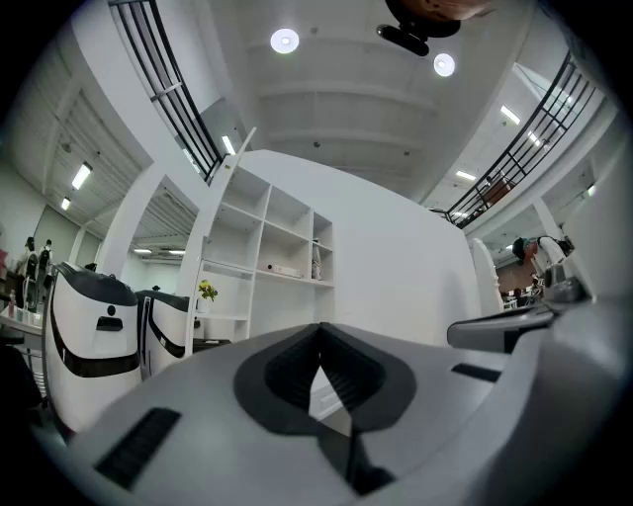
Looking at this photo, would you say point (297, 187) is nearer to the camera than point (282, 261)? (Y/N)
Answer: N
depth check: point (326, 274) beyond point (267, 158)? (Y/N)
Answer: N
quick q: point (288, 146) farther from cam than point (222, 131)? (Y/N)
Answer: Y
